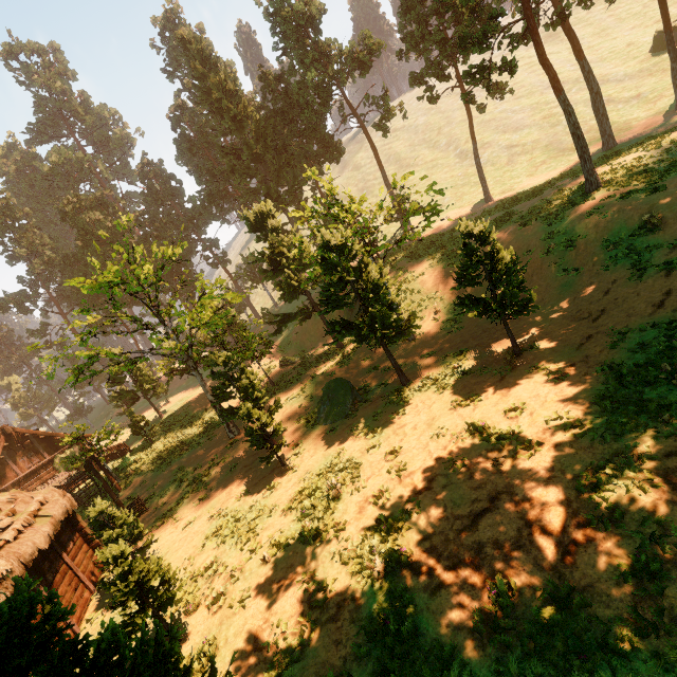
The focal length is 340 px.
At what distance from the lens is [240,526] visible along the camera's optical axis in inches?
538

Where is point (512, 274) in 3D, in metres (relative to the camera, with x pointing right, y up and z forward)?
(6.70, 2.47, 13.04)

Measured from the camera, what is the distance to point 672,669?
16.1ft

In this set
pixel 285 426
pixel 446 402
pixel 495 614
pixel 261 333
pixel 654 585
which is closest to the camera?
pixel 654 585

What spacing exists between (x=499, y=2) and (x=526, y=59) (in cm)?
4779

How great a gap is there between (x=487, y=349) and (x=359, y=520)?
10327mm

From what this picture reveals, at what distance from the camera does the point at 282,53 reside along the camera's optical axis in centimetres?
3672

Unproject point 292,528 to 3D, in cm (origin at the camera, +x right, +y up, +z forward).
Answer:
(-164, -675, 1203)

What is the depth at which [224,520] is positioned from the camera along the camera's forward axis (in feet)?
47.8

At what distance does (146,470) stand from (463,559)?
24287 mm

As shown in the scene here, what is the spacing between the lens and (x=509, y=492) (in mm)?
8891

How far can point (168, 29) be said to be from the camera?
1905 inches

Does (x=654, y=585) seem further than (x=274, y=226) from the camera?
No

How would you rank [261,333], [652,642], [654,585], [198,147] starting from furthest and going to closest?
1. [198,147]
2. [261,333]
3. [654,585]
4. [652,642]

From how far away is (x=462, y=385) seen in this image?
582 inches

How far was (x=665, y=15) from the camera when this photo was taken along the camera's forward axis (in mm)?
27578

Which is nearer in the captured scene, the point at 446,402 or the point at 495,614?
the point at 495,614

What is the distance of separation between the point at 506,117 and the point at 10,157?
9322 centimetres

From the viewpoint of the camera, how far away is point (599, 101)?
28.3m

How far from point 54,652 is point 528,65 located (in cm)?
8705

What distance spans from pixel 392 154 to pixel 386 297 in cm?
6619

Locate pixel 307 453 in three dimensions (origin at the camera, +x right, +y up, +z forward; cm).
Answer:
(-152, -557, 1644)

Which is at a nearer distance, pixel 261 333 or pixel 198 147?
pixel 261 333
